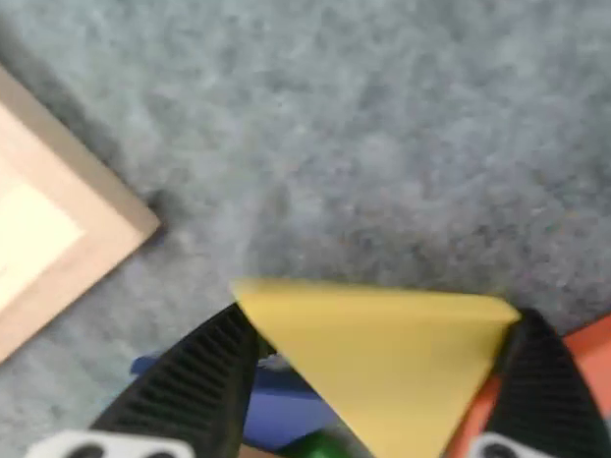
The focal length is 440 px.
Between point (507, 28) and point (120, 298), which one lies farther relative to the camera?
point (120, 298)

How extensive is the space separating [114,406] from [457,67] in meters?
0.090

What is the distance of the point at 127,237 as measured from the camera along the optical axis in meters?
0.097

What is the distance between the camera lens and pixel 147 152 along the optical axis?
9.8 cm

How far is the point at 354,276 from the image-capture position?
11.1 cm

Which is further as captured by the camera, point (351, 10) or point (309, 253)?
point (309, 253)

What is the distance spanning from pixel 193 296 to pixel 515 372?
7.7cm

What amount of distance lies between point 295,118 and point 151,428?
2.54 inches

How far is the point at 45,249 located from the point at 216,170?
0.049m

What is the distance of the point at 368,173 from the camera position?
3.82 inches

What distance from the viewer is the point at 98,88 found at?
0.092 meters

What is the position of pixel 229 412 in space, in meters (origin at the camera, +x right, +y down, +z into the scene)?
(-0.015, 0.035, 0.086)

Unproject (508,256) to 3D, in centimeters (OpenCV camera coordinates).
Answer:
(4.7, 0.6, 10.5)

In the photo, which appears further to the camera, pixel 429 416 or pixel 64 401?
pixel 64 401

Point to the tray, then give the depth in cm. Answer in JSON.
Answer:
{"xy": [84, 246], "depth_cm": 9.9}

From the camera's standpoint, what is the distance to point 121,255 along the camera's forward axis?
0.100 meters

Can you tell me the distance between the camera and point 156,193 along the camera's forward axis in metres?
0.103

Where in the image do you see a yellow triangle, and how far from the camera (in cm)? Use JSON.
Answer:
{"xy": [384, 364], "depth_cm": 11.1}

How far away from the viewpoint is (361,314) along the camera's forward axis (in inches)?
4.17

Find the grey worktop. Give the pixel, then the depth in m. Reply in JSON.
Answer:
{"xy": [384, 124], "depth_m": 0.092}
